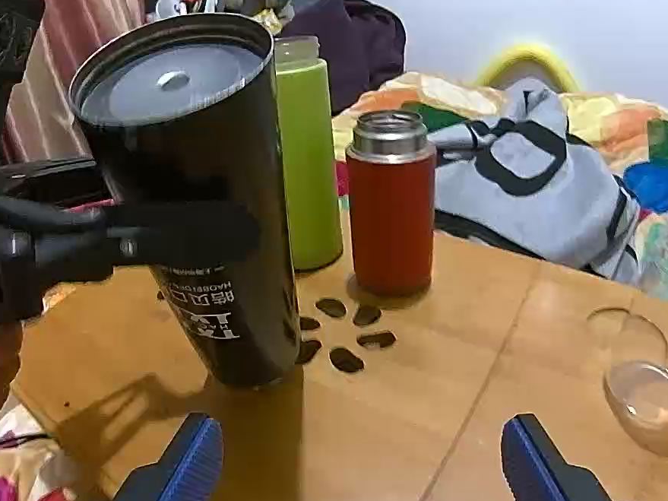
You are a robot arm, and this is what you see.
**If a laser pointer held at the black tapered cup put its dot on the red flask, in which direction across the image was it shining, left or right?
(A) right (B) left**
(A)

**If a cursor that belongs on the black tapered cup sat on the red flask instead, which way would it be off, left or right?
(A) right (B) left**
(A)

